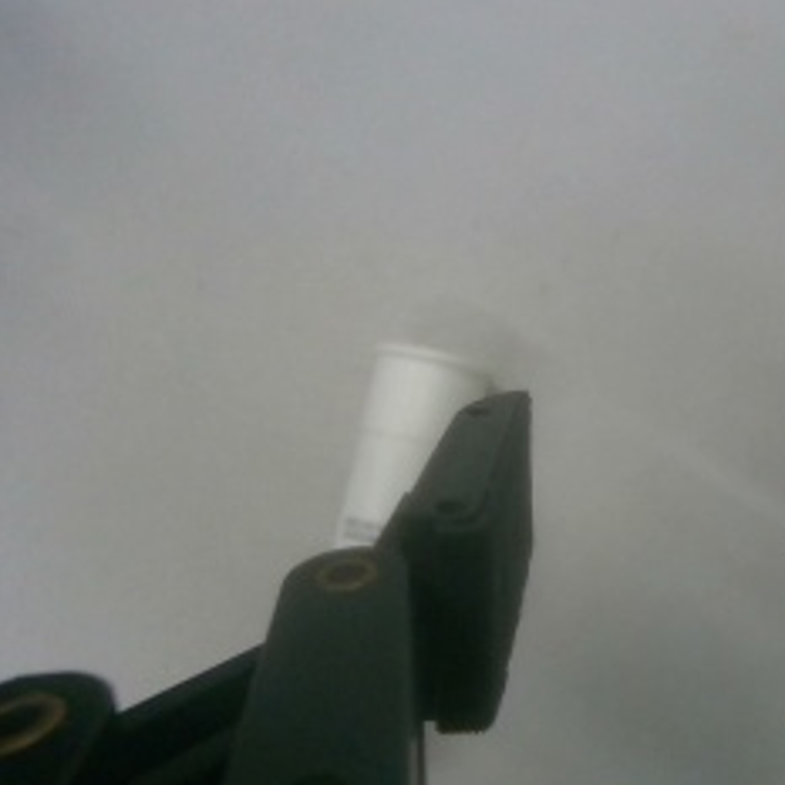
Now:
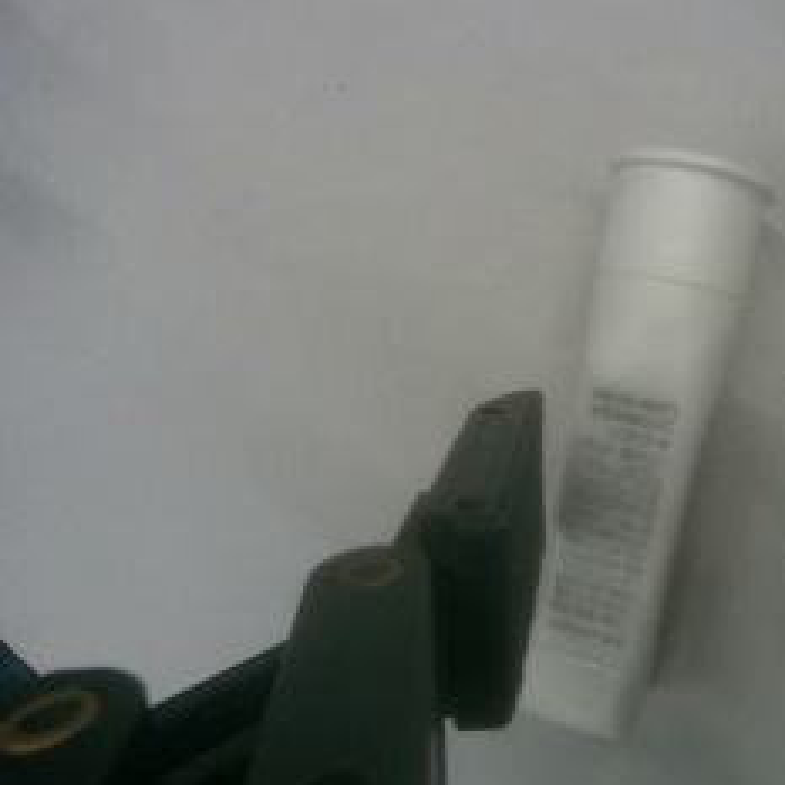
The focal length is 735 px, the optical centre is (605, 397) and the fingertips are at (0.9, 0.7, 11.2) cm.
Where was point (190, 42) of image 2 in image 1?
[89, 249]
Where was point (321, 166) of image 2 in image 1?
[179, 346]
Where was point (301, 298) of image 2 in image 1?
[156, 448]
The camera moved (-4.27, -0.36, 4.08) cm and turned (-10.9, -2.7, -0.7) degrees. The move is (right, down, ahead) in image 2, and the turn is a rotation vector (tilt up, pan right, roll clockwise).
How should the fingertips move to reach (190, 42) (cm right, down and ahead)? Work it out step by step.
Match in image 1: (89, 249)
Lens distortion: small
Without the rotation = (89, 249) rotated by (10.9, 2.7, 0.7) degrees = (114, 97)
Disparity in x = 114 - 190 = -76 px
Pixels from centre = 114 - 605 = -491 px
Depth = (focal length · move right - pixels from centre · move ahead) / disparity = (735 · (-4.27) - (-491) · 4.08) / (-76) = (-3138.45 - (-2003.28)) / (-76) = -1135.17 / (-76) = 14.9 cm
Right of the camera = (x - centre x) · depth / focal length = (190 - 605) · 14.9 / 735 = -8.4 cm
Down from the camera = (y - centre y) · depth / focal length = (42 - 397) · 14.9 / 735 = -7.2 cm
Offset = (right, down, depth) - fingertips = (-8.4, -7.2, 14.9) - (0.9, 0.7, 11.2) = (-9.3, -7.9, 3.7) cm
Between the fingers? no
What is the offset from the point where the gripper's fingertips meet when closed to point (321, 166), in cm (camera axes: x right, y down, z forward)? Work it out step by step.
Match in image 1: (179, 346)
Lens distortion: small
Without the rotation = (179, 346) rotated by (10.9, 2.7, 0.7) degrees = (213, 200)
Disparity in x = 213 - 321 = -108 px
Pixels from centre = 213 - 605 = -392 px
Depth = (focal length · move right - pixels from centre · move ahead) / disparity = (735 · (-4.27) - (-392) · 4.08) / (-108) = (-3138.45 - (-1599.36)) / (-108) = -1539.09 / (-108) = 14.3 cm
Right of the camera = (x - centre x) · depth / focal length = (321 - 605) · 14.3 / 735 = -5.5 cm
Down from the camera = (y - centre y) · depth / focal length = (166 - 397) · 14.3 / 735 = -4.5 cm
Offset = (right, down, depth) - fingertips = (-5.5, -4.5, 14.3) - (0.9, 0.7, 11.2) = (-6.4, -5.2, 3.1) cm
Between the fingers? no
